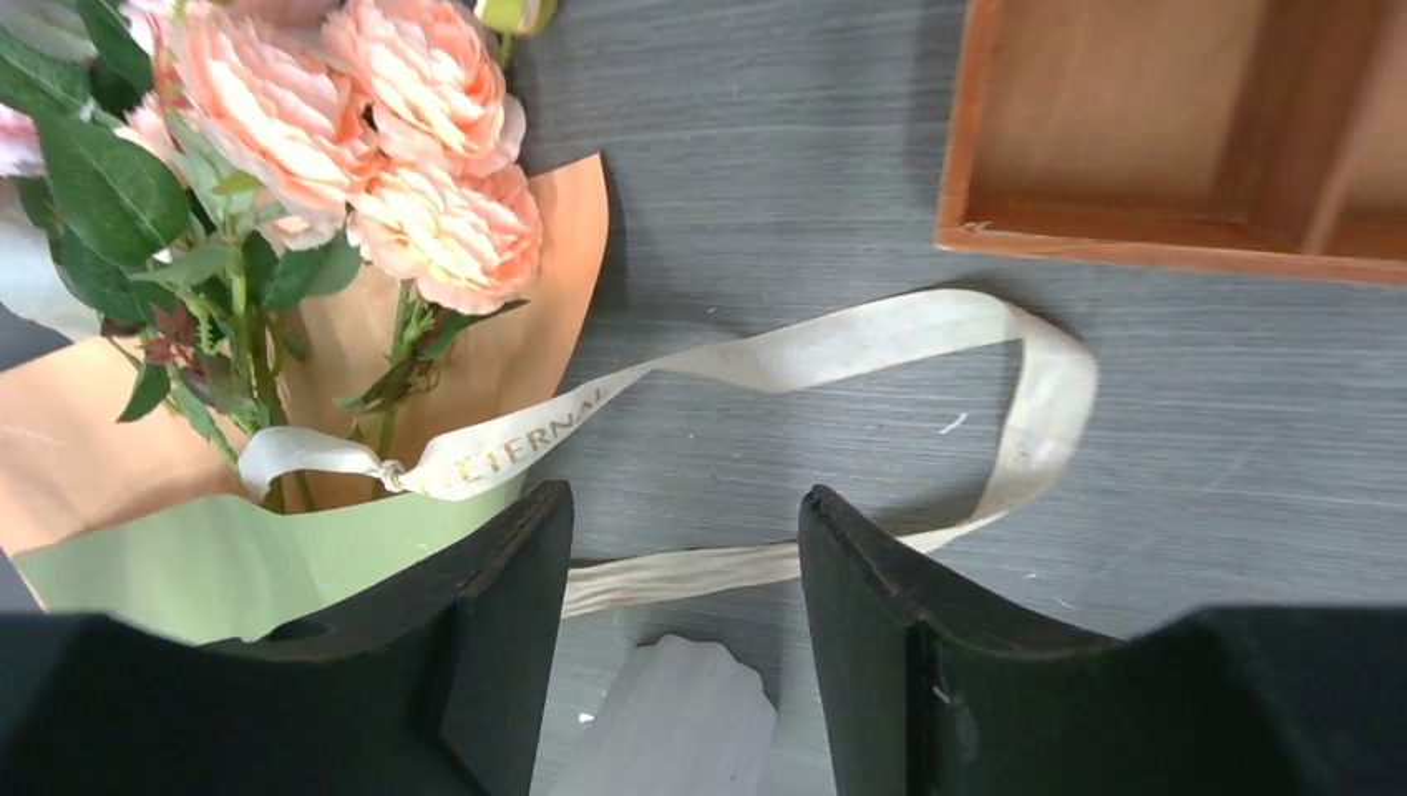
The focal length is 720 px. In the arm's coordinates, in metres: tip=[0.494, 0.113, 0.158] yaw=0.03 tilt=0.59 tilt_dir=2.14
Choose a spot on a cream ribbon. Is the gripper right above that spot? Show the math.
Cream ribbon: pixel (797, 357)
Going straight down, the gripper lands at: (806, 326)
Gap right in the picture ~ -0.002 m
Gap up in the picture ~ -0.012 m
Picture right, in the arm's axes = (cos(yaw), sin(yaw)) = (cos(0.03), sin(0.03)) = (1.000, 0.030)
Picture up, in the arm's axes = (-sin(yaw), cos(yaw)) = (-0.030, 1.000)
Move = gap right * picture right + gap up * picture up = -0.002 * (1.000, 0.030) + (-0.012) * (-0.030, 1.000) = (-0.002, -0.012) m
Goal = tip + move = (0.494, 0.113) + (-0.002, -0.012) = (0.492, 0.101) m
Distance to move = sqrt((-0.002)**2 + (-0.012)**2) = 0.012 m
Lined up (within 0.02 m)? 0.012 < 0.02, so yes
